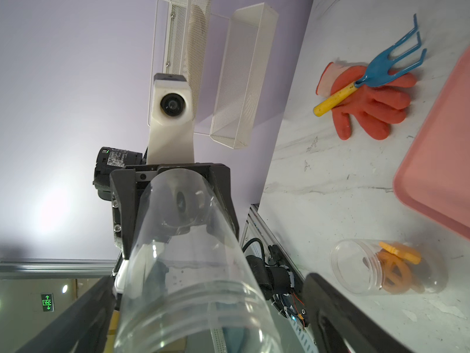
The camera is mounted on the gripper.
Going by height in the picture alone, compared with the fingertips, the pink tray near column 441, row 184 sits higher.
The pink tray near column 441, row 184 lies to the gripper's right.
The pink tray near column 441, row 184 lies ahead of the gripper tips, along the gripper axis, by 7 inches.
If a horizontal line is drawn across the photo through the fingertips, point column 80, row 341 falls below it.
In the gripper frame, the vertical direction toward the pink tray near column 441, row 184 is down.
